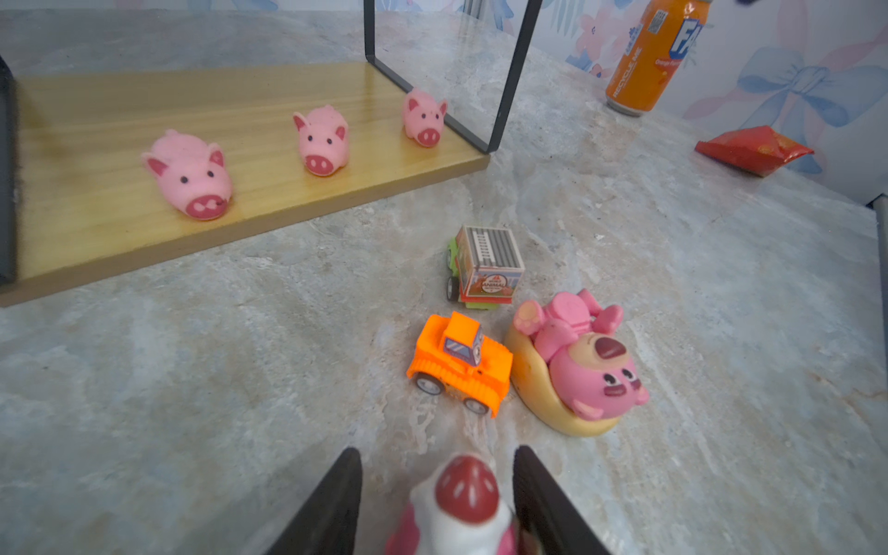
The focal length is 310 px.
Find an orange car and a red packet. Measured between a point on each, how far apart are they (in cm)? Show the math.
Orange car: pixel (460, 363), depth ≈ 12.9 cm
Red packet: pixel (756, 149), depth ≈ 34.4 cm
Gap across the image ≈ 38.3 cm
Depth gap = 34.4 - 12.9 = 21.5 cm
Distance = √(gap across the image² + depth gap²) = √(38.3² + 21.5²) = 43.9 cm
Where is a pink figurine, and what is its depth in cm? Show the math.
Position in the image: (186, 163)
Opposite edges: (166, 131), (219, 216)
Size in pixels = √((219 - 166)² + (216 - 131)²) = 100 px
Actual size ≈ 5.1 cm
Depth = focal length · actual size / size in pixels = 310 · 5.1 / 100 = 15.8 cm
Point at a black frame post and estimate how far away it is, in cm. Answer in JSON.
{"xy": [488, 147], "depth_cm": 25.7}
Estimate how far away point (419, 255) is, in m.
0.194
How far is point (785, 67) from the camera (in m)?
0.418
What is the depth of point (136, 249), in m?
0.149
